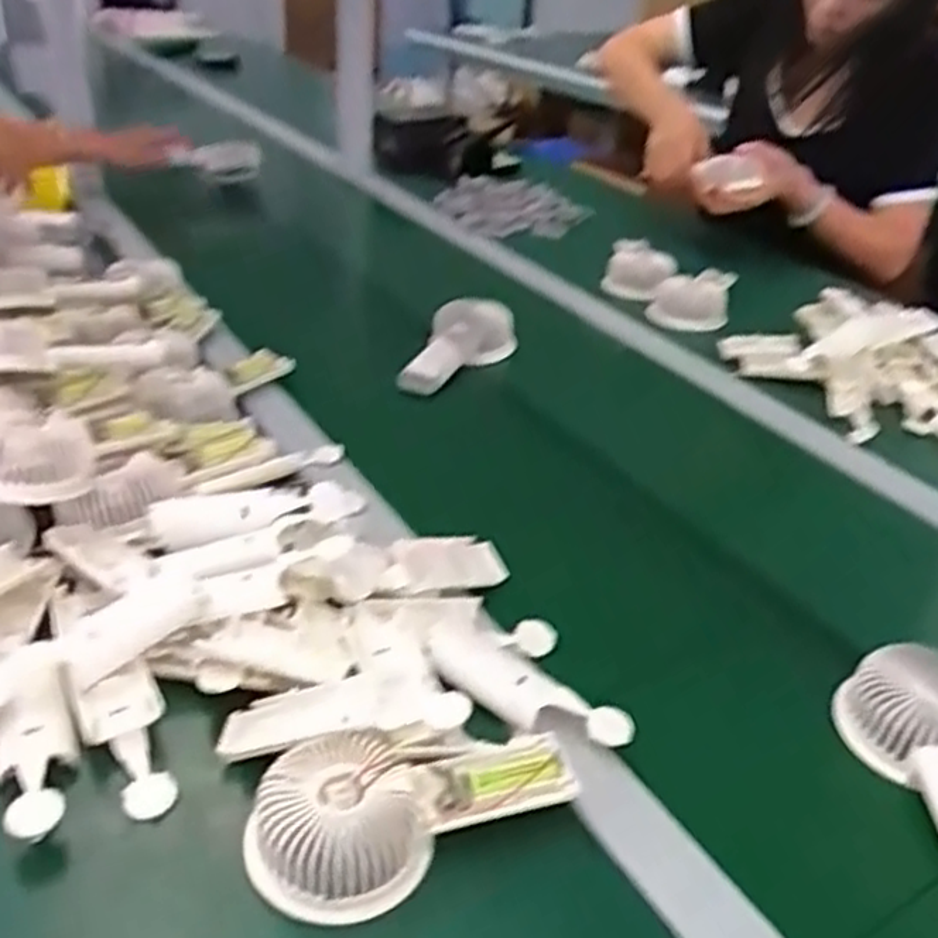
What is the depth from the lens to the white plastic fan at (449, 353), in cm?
93.7
